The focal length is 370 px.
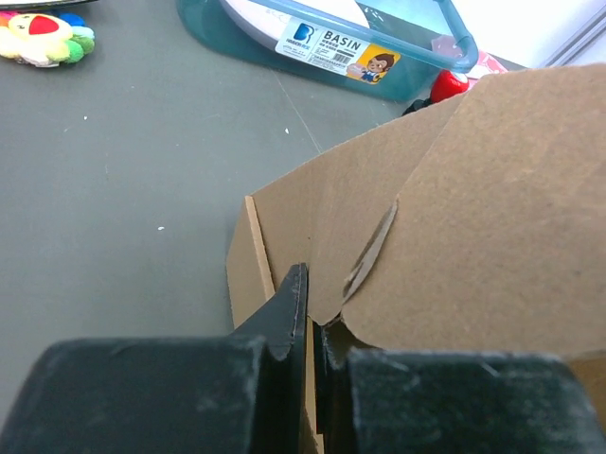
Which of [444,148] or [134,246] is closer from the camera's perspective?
[444,148]

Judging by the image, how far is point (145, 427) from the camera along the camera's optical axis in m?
0.03

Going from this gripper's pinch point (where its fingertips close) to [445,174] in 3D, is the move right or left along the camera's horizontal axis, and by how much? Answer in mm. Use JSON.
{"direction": "right", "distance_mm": 32}

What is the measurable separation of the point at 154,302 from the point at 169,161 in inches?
4.47

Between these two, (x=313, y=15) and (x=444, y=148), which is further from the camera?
(x=313, y=15)

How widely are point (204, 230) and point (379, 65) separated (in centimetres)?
26.0

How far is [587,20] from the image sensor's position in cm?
69.6

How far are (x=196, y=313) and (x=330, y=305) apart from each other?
0.533 feet

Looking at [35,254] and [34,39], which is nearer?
[35,254]

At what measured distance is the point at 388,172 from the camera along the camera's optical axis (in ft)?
0.35

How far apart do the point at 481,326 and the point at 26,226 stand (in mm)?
256

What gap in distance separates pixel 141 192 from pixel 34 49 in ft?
0.43

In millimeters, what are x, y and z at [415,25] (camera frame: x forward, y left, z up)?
(537, -157, 297)

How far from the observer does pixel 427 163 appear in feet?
0.31

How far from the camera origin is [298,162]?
342mm

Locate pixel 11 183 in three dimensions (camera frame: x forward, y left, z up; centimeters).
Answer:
(23.1, 18.7, 2.8)

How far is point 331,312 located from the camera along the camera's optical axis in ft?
0.32

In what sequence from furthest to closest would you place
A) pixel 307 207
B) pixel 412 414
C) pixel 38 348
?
pixel 38 348 → pixel 307 207 → pixel 412 414

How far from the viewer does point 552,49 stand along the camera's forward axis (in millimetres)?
742

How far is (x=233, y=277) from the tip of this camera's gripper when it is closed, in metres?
0.10

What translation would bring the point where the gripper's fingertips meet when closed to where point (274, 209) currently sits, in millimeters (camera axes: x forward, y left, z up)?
(43, 18, 29)

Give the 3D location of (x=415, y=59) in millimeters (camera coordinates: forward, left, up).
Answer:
(381, -111, 175)

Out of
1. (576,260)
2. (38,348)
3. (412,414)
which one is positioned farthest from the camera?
(38,348)

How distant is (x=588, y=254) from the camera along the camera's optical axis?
2.49 inches

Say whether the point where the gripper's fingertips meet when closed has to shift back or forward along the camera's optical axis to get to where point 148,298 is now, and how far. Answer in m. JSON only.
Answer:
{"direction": "forward", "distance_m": 0.082}

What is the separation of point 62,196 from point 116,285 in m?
0.07

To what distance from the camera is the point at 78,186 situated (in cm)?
24.7
